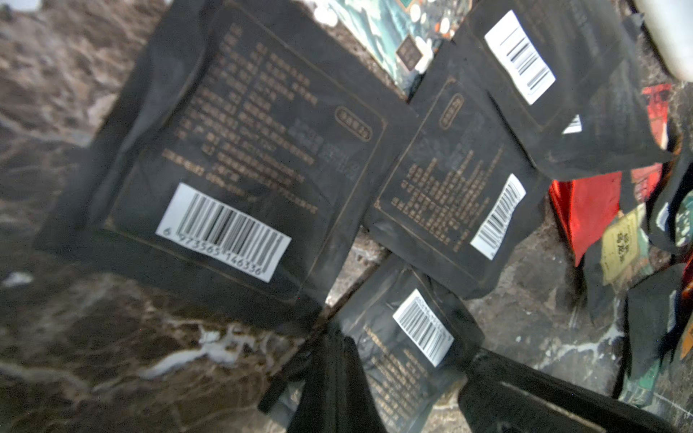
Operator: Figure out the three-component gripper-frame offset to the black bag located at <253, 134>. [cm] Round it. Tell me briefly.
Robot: The move is 3 centimeters to the left, 7 centimeters up and 1 centimeter forward.
